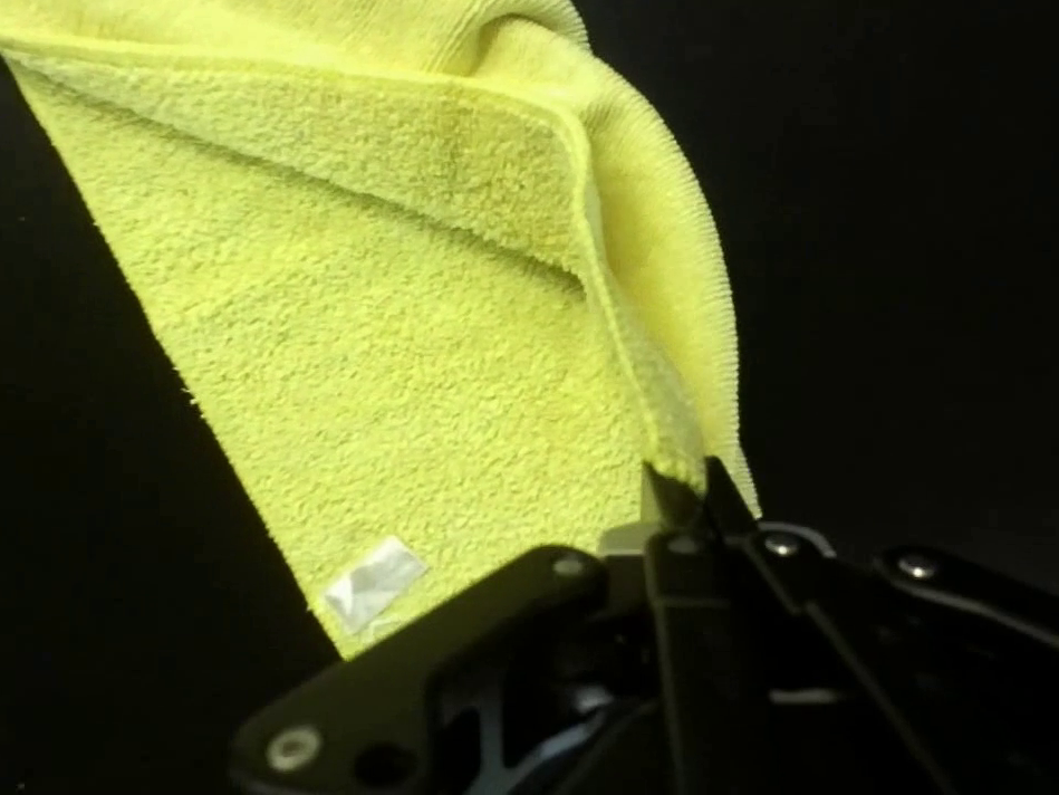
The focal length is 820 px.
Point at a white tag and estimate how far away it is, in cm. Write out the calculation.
Location: (374, 583)
Opposite edges: (337, 618), (408, 548)
Apparent size = sqrt((408 - 337)**2 + (618 - 548)**2) = 100 px
True size ~ 3.5 cm
Depth = focal length * true size / apparent size = 820 * 3.5 / 100 = 28.7 cm
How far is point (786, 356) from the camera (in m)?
0.270
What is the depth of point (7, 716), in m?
0.303
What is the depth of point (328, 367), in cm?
27.3
